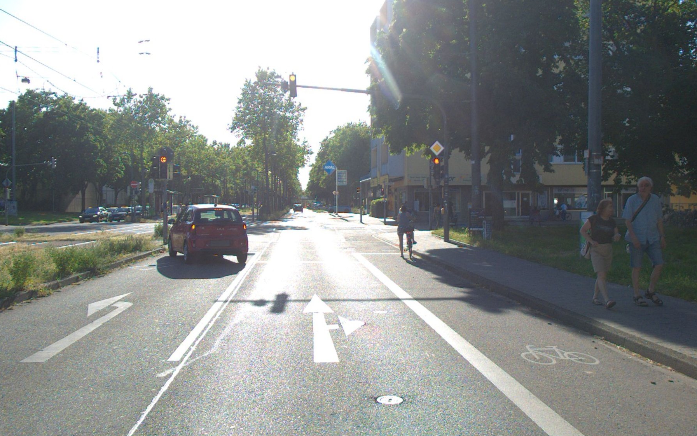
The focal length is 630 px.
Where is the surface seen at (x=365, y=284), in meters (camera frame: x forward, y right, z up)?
(12.49, 0.35, -1.27)

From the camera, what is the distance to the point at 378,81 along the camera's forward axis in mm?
27391

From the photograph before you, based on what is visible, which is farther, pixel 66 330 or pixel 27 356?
pixel 66 330

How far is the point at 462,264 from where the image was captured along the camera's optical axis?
15.6 m

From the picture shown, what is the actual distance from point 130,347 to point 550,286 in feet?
24.4

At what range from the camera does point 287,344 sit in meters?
7.12

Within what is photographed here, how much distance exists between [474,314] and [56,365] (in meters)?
5.59

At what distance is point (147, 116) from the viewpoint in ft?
196

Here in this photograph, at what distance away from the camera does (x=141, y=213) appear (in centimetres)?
5875

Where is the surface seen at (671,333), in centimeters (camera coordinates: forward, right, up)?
(716, 370, -126)

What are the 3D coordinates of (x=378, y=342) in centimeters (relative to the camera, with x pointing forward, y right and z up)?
(730, 35, -137)

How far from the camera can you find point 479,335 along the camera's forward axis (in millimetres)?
7734

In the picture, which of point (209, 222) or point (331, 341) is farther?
point (209, 222)

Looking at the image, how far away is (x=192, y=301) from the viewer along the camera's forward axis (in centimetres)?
1012

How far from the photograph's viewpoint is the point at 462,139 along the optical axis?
33.0 metres

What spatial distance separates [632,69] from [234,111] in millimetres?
41733

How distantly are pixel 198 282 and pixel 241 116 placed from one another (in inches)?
2039

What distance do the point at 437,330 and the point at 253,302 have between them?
11.1 feet

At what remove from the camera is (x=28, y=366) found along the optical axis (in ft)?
19.9

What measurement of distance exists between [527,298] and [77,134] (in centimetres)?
7952

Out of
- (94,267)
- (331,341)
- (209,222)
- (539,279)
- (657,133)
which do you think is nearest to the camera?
(331,341)

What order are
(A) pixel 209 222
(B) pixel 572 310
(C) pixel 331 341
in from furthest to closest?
(A) pixel 209 222, (B) pixel 572 310, (C) pixel 331 341

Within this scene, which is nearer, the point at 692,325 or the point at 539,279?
the point at 692,325
